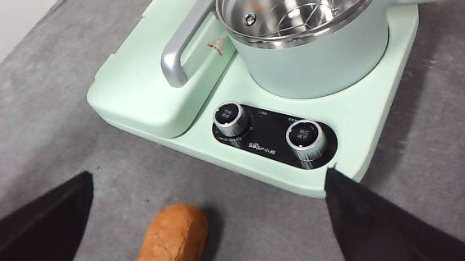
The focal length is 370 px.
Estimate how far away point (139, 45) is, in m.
0.511
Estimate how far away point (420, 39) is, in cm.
42.7
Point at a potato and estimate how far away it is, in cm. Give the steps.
Location: (175, 235)
Edges: (143, 240), (199, 258)
Apparent size = √((199 − 143)² + (258 − 240)²) = 59 px
Physical size ≈ 5.9 cm
Distance from the camera = focal length × physical size ÷ apparent size = 370 × 5.9 ÷ 59 = 37.0 cm
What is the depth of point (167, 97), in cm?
42.2
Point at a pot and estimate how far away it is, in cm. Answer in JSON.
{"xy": [301, 4], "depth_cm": 35.7}
